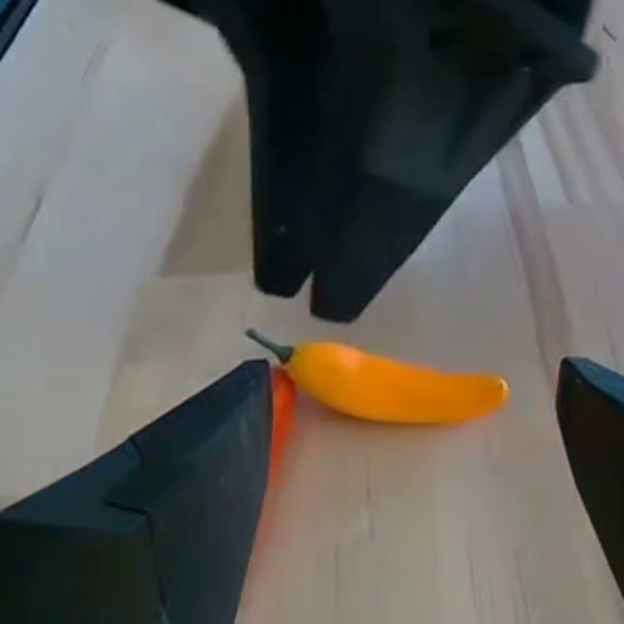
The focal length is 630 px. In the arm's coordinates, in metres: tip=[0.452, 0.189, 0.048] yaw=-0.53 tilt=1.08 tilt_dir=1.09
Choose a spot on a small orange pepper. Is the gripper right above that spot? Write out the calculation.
Small orange pepper: at (370, 386)
Where the gripper would land: (432, 501)
Error right in the image ≈ -0.013 m
Error up in the image ≈ 0.025 m
Image right, in the arm's axes = (cos(yaw), sin(yaw)) = (cos(-0.53), sin(-0.53)) = (0.863, -0.506)
Image up, in the arm's axes = (-sin(yaw), cos(yaw)) = (0.506, 0.863)
Move = error right · image right + error up · image up = -0.013 · (0.863, -0.506) + 0.025 · (0.506, 0.863) = (0.001, 0.028) m
Goal = tip + move = (0.452, 0.189) + (0.001, 0.028) = (0.453, 0.217) m
Length of the move = √(0.001² + 0.028²) = 0.028 m
Lined up (within 0.02 m)? 0.028 ≥ 0.02, so no
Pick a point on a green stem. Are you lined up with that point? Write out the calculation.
Green stem: at (272, 345)
Where the gripper would land: (432, 501)
Error right in the image ≈ -0.042 m
Error up in the image ≈ 0.044 m
Image right, in the arm's axes = (cos(yaw), sin(yaw)) = (cos(-0.53), sin(-0.53)) = (0.863, -0.506)
Image up, in the arm's axes = (-sin(yaw), cos(yaw)) = (0.506, 0.863)
Move = error right · image right + error up · image up = -0.042 · (0.863, -0.506) + 0.044 · (0.506, 0.863) = (-0.014, 0.059) m
Goal = tip + move = (0.452, 0.189) + (-0.014, 0.059) = (0.438, 0.248) m
Length of the move = √((-0.014)² + 0.059²) = 0.061 m
Lined up (within 0.02 m)? 0.061 ≥ 0.02, so no
